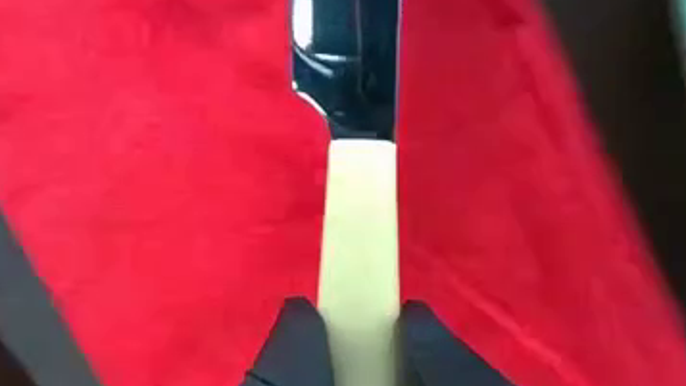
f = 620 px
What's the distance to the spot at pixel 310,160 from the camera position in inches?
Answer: 5.4 in
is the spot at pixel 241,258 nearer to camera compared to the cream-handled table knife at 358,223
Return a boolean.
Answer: false
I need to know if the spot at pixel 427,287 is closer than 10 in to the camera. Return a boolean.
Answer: true
